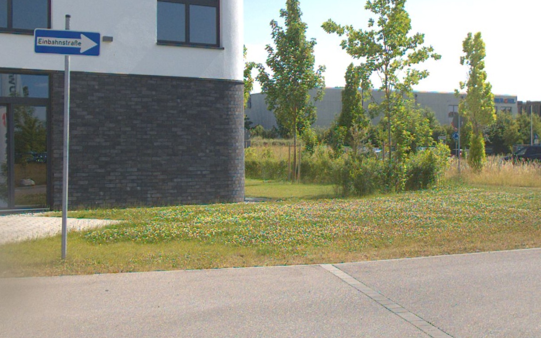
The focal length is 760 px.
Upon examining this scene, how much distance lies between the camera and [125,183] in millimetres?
17218

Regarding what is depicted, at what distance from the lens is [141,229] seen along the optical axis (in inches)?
500

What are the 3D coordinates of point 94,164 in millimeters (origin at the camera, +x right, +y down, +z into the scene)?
(-3883, -96, 16849)

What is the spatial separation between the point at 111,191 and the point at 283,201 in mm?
4108

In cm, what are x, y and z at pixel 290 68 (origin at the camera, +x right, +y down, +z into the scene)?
(71, -345, 2739)

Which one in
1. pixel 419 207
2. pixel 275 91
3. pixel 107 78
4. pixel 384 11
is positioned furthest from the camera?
pixel 275 91

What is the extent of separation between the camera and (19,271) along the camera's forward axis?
884cm

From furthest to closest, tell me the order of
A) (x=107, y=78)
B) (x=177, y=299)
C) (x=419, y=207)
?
(x=107, y=78)
(x=419, y=207)
(x=177, y=299)

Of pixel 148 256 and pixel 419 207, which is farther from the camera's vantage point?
pixel 419 207

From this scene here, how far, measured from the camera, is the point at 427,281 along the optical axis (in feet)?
27.3

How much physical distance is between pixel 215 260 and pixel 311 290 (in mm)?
1964

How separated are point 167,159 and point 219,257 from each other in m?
8.17

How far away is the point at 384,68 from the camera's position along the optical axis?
21809 millimetres

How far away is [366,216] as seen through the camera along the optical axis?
14.0 meters

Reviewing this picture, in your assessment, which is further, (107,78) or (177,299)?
(107,78)

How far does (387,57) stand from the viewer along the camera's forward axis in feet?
71.5

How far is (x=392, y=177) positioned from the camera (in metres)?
20.8

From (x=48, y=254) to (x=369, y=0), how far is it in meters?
14.1

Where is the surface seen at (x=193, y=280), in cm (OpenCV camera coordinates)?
(-84, 116, 839)

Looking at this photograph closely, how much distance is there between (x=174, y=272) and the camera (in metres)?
8.88

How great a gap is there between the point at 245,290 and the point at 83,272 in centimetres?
215

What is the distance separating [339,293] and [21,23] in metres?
11.2
